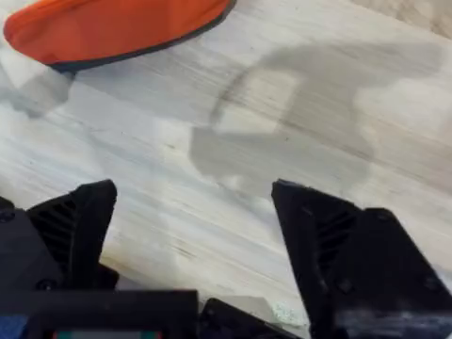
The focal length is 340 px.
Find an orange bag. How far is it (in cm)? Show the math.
Location: (78, 34)
Edge pixels: (5, 35), (193, 35)
Size in pixels = 193 − 5 = 188 px
Real size ≈ 19.0 cm
Distance = focal length × real size ÷ size in pixels = 340 × 19.0 ÷ 188 = 34.4 cm
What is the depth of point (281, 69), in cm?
36.8
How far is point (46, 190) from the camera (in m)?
0.469
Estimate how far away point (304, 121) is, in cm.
37.8
